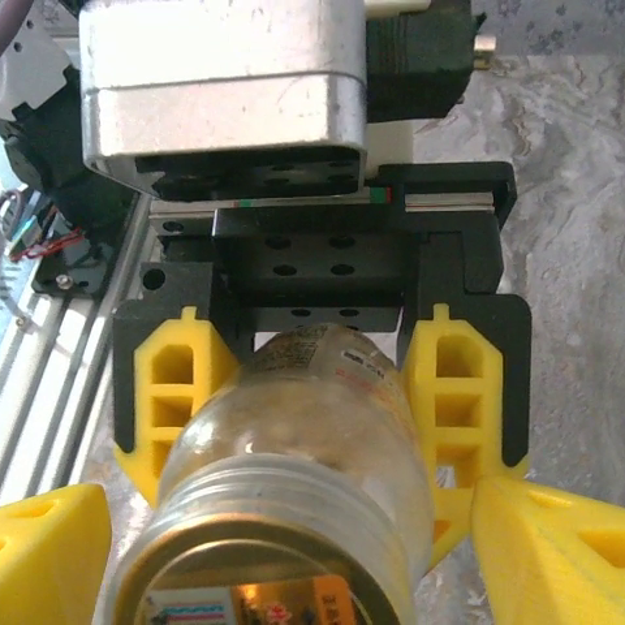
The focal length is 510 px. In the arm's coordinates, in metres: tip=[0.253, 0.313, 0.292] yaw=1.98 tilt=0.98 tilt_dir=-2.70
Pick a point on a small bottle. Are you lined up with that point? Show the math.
Small bottle: pixel (296, 478)
Spot straight below the gripper: (290, 505)
Error right in the picture ≈ 0.001 m
Error up in the picture ≈ -0.002 m
Picture right, in the arm's axes = (cos(yaw), sin(yaw)) = (cos(1.98), sin(1.98)) = (-0.398, 0.917)
Picture up, in the arm's axes = (-sin(yaw), cos(yaw)) = (-0.917, -0.398)
Move = error right * picture right + error up * picture up = 0.001 * (-0.398, 0.917) + (-0.002) * (-0.917, -0.398) = (0.001, 0.002) m
New position = tip + move = (0.253, 0.313) + (0.001, 0.002) = (0.254, 0.315) m
Distance to move = sqrt(0.001^2 + 0.002^2) = 0.002 m
Lined up (within 0.02 m)? 0.002 < 0.02, so yes
